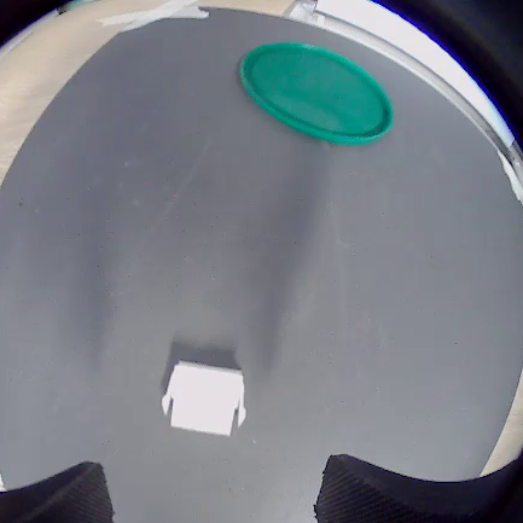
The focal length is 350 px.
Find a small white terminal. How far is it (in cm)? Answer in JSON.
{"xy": [205, 395], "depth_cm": 12.1}
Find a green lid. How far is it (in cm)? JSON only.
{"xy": [315, 91], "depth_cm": 13.7}
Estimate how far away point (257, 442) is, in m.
0.127
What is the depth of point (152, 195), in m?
0.134
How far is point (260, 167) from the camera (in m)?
0.135
